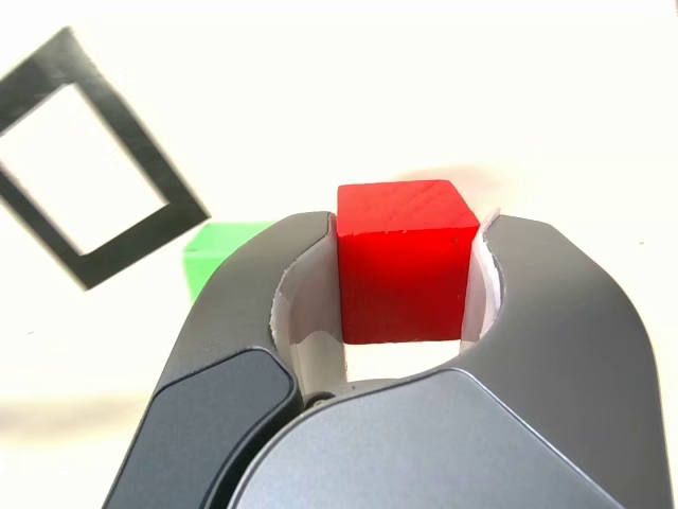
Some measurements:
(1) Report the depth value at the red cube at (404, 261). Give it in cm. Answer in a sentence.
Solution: The red cube at (404, 261) has a depth from the camera of 10.8 centimetres.
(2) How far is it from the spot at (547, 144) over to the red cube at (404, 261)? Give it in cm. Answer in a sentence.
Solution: The actual distance between the spot at (547, 144) and the red cube at (404, 261) is close to 13.7 centimetres.
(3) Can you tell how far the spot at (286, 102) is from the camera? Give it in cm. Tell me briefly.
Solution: The depth of the spot at (286, 102) is 19.6 centimetres.
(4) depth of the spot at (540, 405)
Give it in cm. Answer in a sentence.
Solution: The spot at (540, 405) appears at a camera distance of 5.6 centimetres.
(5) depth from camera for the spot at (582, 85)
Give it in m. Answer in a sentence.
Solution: The distance from the camera to the spot at (582, 85) is 0.188 metres.
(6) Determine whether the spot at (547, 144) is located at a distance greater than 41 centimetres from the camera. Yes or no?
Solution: No.
